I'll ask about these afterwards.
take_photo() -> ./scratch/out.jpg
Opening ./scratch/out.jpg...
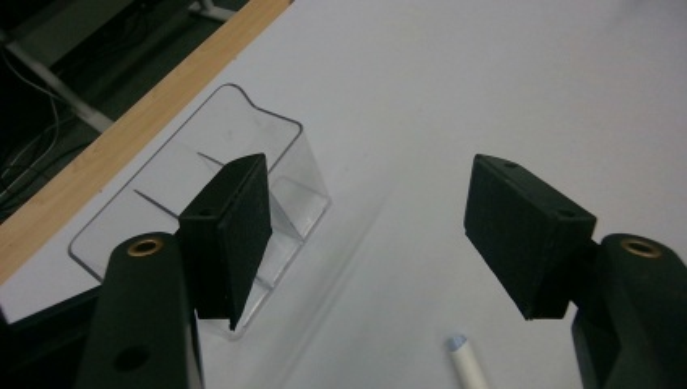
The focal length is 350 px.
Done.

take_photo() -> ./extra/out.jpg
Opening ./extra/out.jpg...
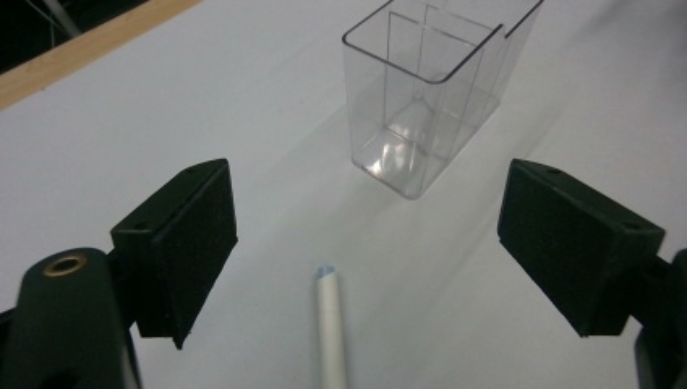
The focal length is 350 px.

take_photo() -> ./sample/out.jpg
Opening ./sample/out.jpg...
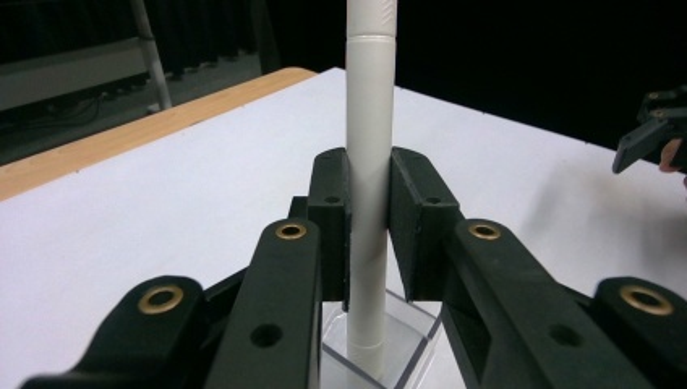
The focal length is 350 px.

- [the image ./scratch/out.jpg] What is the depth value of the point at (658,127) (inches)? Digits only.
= 10
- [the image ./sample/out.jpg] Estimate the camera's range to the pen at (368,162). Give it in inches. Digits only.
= 4
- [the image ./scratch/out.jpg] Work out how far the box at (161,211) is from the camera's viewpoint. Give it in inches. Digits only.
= 8
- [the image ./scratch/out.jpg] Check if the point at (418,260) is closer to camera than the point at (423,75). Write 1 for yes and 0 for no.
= 1
